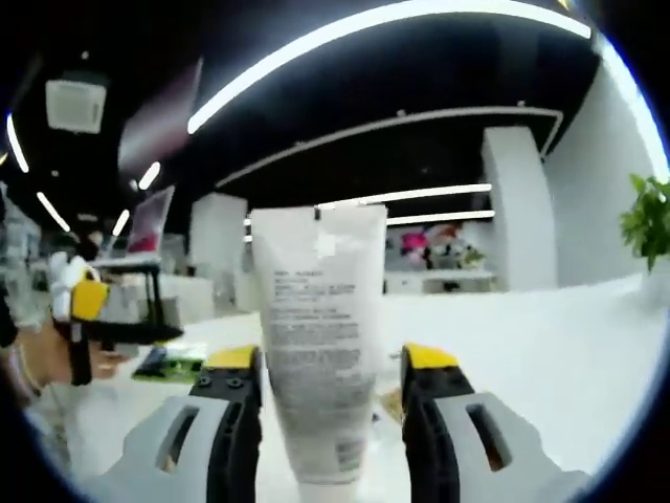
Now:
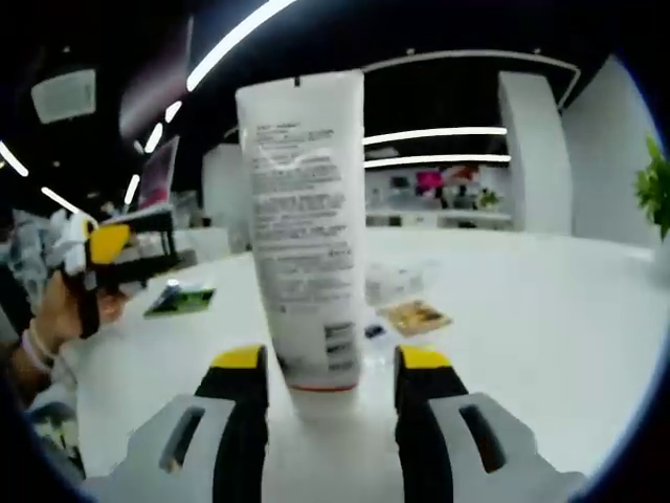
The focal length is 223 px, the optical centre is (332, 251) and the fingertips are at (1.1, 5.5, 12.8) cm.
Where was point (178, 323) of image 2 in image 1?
[166, 391]
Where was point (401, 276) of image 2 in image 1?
[392, 360]
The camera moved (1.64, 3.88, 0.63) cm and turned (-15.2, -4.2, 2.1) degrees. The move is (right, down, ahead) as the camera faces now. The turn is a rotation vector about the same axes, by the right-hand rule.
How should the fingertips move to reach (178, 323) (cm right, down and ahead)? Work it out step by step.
In image 1: (166, 391)
Lens distortion: too large to triangulate
Depth by eye ≈ 23.9 cm
Right of the camera ≈ -21.0 cm
Down from the camera ≈ 9.8 cm
Offset = (right, down, depth) − fingertips = (-21.0, 9.8, 23.9) − (1.1, 5.5, 12.8) = (-22.1, 4.3, 11.1) cm
Is that point where the fingertips would close? no
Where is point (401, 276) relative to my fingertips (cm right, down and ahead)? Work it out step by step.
In image 1: (392, 360)
Lens distortion: too large to triangulate
Depth by eye ≈ 29.5 cm
Right of the camera ≈ 9.5 cm
Down from the camera ≈ 3.4 cm
Offset = (right, down, depth) − fingertips = (9.5, 3.4, 29.5) − (1.1, 5.5, 12.8) = (8.4, -2.1, 16.7) cm
Is that point where the fingertips would close? no
